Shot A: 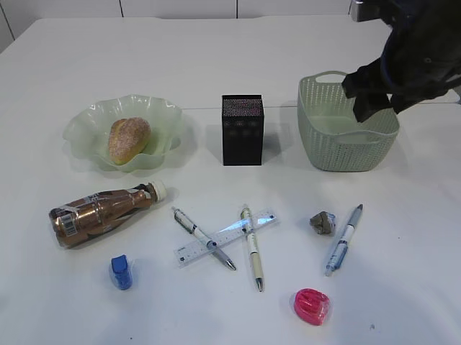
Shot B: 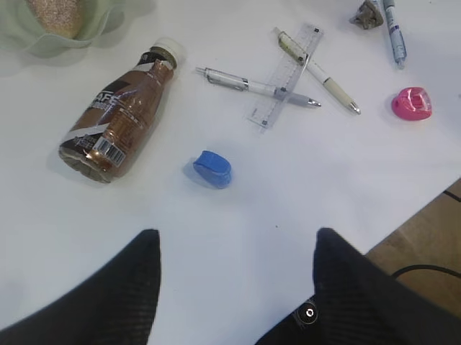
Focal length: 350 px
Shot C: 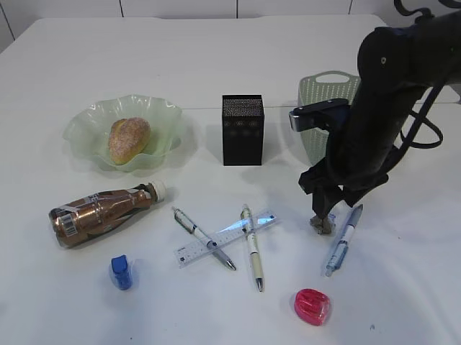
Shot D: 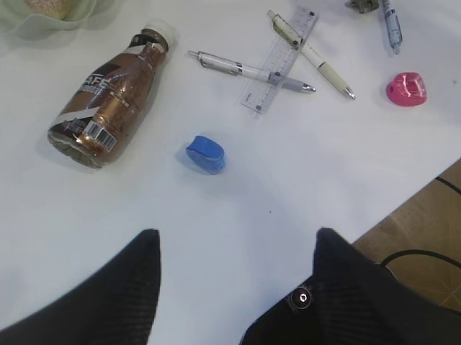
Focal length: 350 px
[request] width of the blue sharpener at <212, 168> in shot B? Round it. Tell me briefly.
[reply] The blue sharpener at <212, 168> in shot B measures 0.04 metres across.
